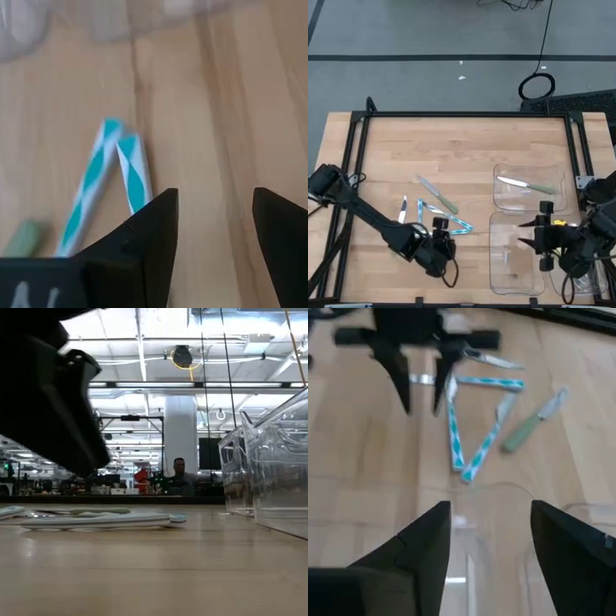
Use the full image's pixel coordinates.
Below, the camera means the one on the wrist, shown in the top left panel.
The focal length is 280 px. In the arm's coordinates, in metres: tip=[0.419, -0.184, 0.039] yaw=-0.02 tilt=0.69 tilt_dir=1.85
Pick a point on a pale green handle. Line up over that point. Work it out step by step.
Pale green handle: pixel (22, 239)
Spot straight below the gripper: (228, 214)
Offset right in the image ≈ -0.131 m
Offset up in the image ≈ -0.013 m
Image right, in the arm's axes = (cos(yaw), sin(yaw)) = (cos(-0.02), sin(-0.02)) = (1.000, -0.020)
Image up, in the arm's axes = (-sin(yaw), cos(yaw)) = (0.020, 1.000)
Move = offset right × image right + offset up × image up = -0.131 × (1.000, -0.020) + (-0.013) × (0.020, 1.000) = (-0.131, -0.010) m
New position = tip + move = (0.419, -0.184) + (-0.131, -0.010) = (0.288, -0.194) m
Distance to move = √((-0.131)² + (-0.010)²) = 0.131 m
Lined up before the move (within 0.02 m)? 0.131 ≥ 0.02, so no
